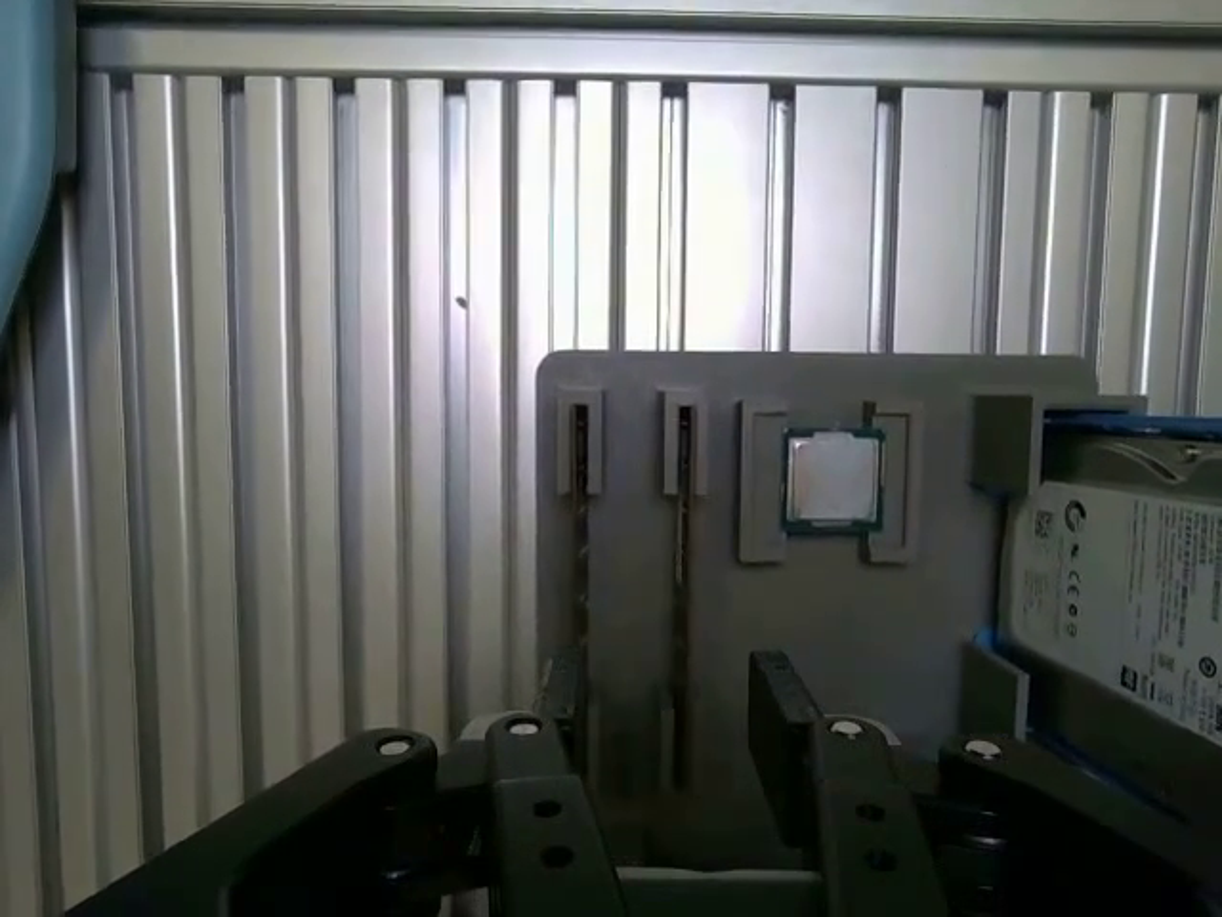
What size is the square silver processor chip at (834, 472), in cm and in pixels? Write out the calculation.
Physical span: about 3.6 cm
Opposite edges: (834, 430), (834, 532)
Span in pixels = 532 - 430 = 102 px
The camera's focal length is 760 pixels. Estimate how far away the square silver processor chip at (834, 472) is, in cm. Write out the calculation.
Distance = focal length * physical span / span in pixels = 760 * 3.6 / 102 = 26.8 cm
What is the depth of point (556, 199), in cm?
27.4
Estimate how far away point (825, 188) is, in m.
0.28
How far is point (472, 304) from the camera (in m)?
0.28
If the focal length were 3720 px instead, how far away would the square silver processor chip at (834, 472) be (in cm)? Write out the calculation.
Distance = focal length * physical span / span in pixels = 3720 * 3.6 / 102 = 131.3 cm
